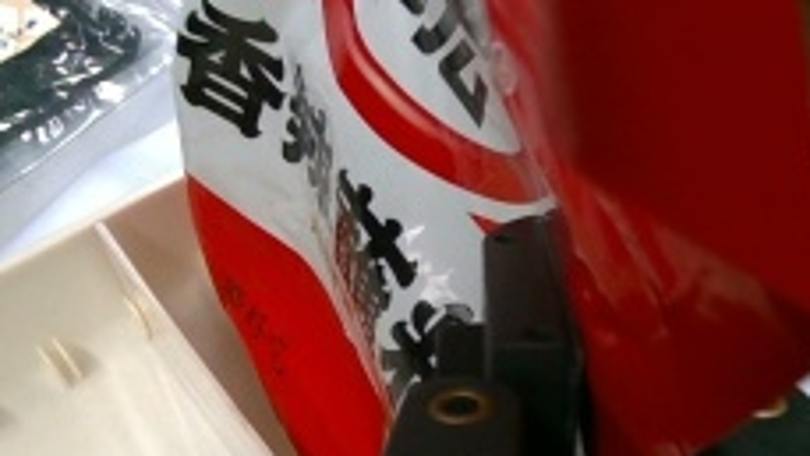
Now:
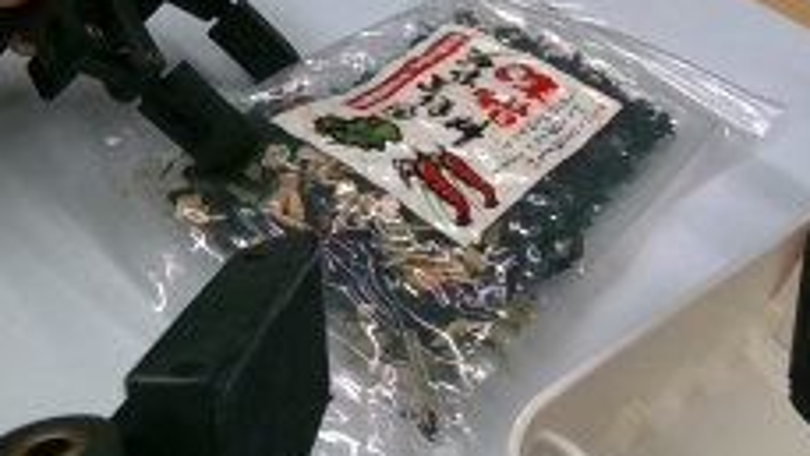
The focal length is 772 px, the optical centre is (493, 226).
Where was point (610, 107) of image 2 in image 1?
[43, 24]
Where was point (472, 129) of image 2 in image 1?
out of view
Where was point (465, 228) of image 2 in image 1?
out of view
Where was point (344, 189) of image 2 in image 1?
out of view
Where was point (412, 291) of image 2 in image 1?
out of view
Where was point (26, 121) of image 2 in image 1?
out of view
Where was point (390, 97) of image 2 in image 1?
out of view
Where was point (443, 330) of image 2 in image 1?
out of view
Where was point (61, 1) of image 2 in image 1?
out of view
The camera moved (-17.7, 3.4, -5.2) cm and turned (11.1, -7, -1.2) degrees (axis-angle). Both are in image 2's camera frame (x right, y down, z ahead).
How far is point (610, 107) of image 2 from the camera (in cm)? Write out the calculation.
Same point in image 1: (43, 24)
Lens distortion: small
Without the rotation = (43, 24) rotated by (-11.1, 7, 1.2) degrees = (175, 178)
Disparity in x = 175 - 610 = -435 px
Pixels from centre = 175 - 493 = -318 px
Depth = (focal length * move right - pixels from centre * move ahead) / disparity = (772 * (-17.7) - (-318) * (-5.2)) / (-435) = (-13664.4 - 1653.6) / (-435) = -15318 / (-435) = 35.2 cm
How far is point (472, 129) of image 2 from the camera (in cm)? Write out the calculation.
Same point in image 1: out of view, so can't triangulate
Estimated depth ~ 32.0 cm
